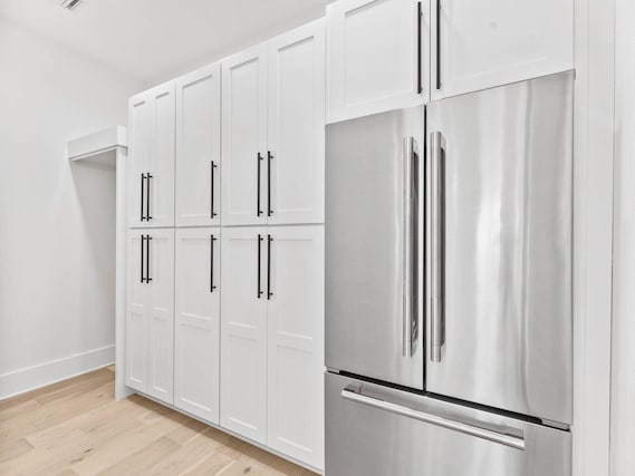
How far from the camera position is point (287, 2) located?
8.45 feet

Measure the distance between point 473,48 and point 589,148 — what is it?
1.79 ft

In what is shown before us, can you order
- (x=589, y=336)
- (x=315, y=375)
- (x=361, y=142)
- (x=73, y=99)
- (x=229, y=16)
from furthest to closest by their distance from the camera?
(x=73, y=99) → (x=229, y=16) → (x=315, y=375) → (x=361, y=142) → (x=589, y=336)

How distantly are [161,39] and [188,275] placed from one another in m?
2.15

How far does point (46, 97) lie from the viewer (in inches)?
120

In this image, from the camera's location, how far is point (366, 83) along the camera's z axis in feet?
5.11

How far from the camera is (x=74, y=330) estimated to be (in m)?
3.27

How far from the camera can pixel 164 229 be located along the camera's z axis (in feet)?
8.27

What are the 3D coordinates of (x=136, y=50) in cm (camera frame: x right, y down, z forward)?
(-166, -173, 324)

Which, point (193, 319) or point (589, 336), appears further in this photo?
point (193, 319)

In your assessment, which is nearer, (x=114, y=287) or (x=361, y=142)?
(x=361, y=142)

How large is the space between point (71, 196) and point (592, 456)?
395 centimetres

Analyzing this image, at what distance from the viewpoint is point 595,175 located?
112 centimetres

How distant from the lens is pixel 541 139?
114 centimetres

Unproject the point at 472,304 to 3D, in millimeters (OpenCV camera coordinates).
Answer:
(555, 239, 1246)

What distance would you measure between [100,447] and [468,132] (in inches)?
104

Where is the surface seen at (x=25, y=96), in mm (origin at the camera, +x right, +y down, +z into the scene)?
(-2414, -1171, 2923)

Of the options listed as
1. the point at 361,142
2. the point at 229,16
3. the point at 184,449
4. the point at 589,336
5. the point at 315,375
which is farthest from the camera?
the point at 229,16

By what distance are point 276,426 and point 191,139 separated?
1.85m

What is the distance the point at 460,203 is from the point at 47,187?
340 centimetres

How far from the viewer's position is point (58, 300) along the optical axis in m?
3.17

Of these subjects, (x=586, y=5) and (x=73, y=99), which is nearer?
(x=586, y=5)

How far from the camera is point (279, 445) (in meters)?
1.90
